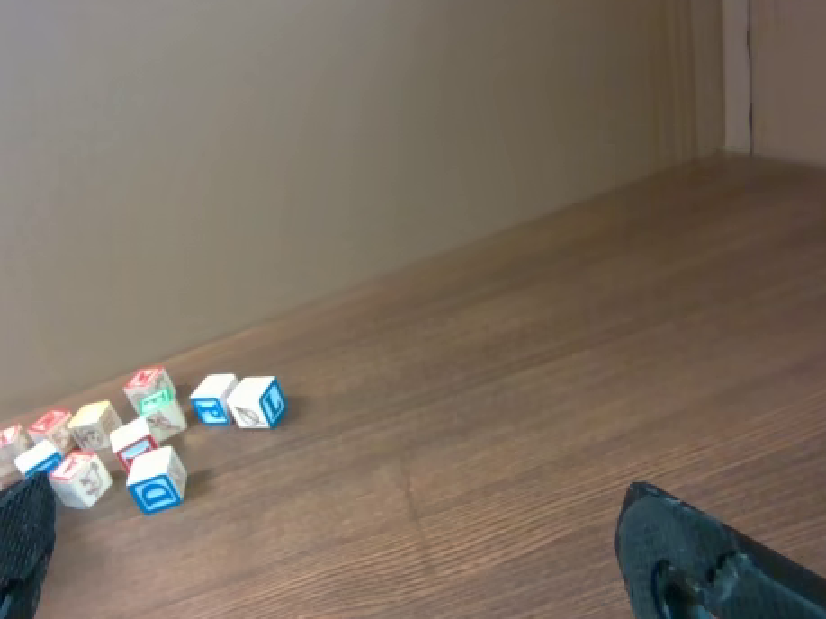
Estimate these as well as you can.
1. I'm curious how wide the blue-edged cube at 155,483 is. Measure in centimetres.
3.8 cm
